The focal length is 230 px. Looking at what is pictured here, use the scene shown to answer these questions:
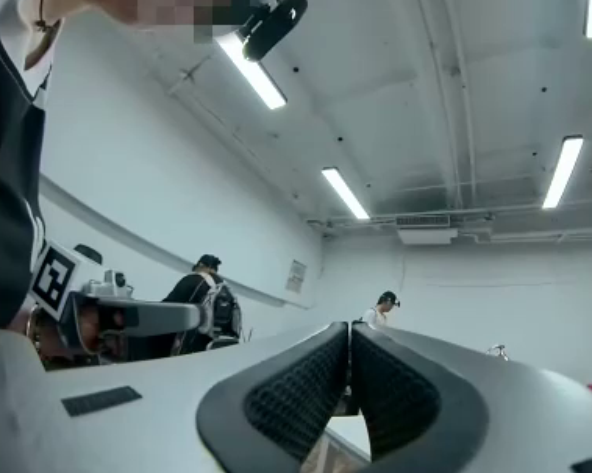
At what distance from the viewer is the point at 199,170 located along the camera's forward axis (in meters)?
2.968

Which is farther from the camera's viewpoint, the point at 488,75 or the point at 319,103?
the point at 319,103

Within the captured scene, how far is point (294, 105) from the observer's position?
253.9 centimetres

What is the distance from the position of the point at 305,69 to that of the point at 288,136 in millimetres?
1000

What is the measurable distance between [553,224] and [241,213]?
16.060 ft

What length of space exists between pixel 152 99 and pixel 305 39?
1881 mm

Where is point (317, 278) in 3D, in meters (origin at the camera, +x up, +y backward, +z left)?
(-0.872, -4.890, -0.432)

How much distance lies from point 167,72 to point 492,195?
496.0 centimetres

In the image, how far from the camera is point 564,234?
198.2 centimetres

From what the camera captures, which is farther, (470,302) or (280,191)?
(280,191)

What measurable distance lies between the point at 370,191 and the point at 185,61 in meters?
3.123

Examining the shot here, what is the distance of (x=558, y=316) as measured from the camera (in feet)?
6.807

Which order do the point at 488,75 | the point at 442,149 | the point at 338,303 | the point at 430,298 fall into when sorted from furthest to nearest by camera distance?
1. the point at 338,303
2. the point at 430,298
3. the point at 442,149
4. the point at 488,75

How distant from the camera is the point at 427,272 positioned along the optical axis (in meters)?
3.633

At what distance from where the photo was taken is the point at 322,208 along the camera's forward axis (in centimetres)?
443.3

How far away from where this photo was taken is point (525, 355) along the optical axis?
88.71 inches

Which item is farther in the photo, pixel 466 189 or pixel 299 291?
pixel 299 291

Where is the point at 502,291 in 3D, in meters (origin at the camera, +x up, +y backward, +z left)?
(-0.962, -2.761, -3.065)

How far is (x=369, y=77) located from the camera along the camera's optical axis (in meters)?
1.992

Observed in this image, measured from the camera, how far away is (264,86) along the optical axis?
1.837 m

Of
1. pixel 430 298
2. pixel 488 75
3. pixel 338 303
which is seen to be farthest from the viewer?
pixel 338 303

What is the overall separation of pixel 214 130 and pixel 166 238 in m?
1.519

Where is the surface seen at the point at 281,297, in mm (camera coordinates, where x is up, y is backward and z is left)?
(-1043, -4130, 254)
